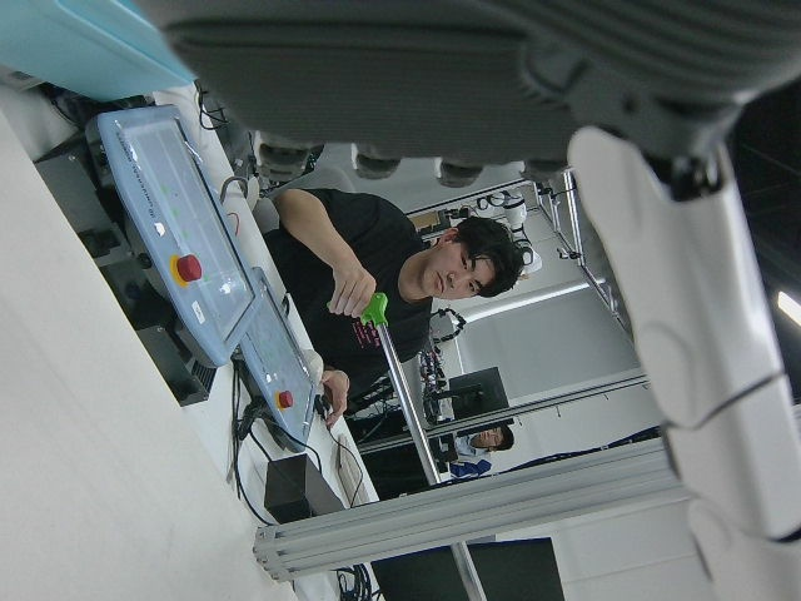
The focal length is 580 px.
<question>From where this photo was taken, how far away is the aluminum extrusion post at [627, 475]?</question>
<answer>0.606 meters</answer>
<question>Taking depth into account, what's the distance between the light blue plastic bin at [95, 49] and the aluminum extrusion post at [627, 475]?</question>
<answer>0.643 meters</answer>
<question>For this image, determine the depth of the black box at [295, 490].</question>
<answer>0.865 meters</answer>
